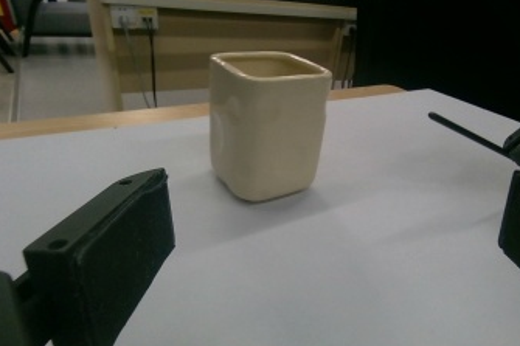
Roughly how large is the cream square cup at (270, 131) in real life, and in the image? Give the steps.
Real size ≈ 13.3 cm
Edges: (270, 51), (270, 199)
Apparent size = 199 − 51 = 148 px
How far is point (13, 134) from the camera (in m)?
0.388
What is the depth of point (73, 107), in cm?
215.9
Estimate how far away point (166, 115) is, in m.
0.481
